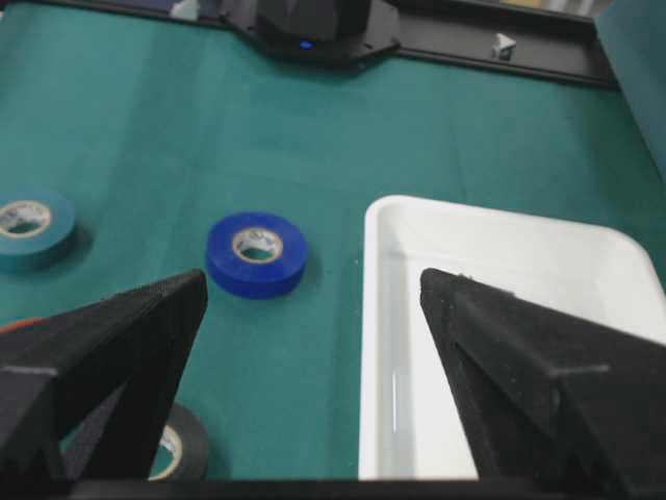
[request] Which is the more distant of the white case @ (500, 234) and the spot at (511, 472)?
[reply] The white case @ (500, 234).
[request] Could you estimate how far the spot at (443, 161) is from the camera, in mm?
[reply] About 627 mm.
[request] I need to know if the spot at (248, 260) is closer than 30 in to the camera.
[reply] Yep.
